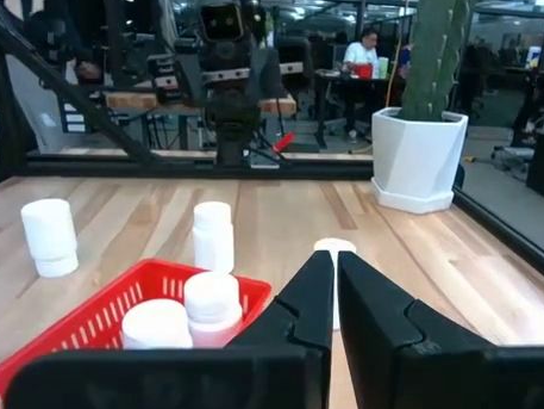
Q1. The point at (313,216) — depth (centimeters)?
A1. Around 55.6cm

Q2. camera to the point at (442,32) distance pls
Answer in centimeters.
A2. Around 50.2cm

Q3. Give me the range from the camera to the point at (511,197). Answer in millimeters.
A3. Around 3005mm

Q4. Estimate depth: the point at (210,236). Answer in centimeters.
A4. Around 38.9cm

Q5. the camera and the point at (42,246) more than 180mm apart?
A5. Yep

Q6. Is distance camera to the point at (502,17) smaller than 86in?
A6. Nope

